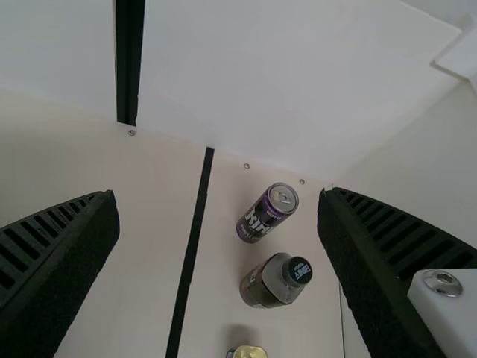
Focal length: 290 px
Width across the can, please. (Unit: centimeters) Answer: The can: about 5.1 centimeters.
What is the depth value of the can? (Unit: centimeters) Answer: Approximately 48.5 centimeters.
Could you estimate how far the capped bottle is from the camera? (Unit: centimeters) Answer: Close to 42.2 centimeters.
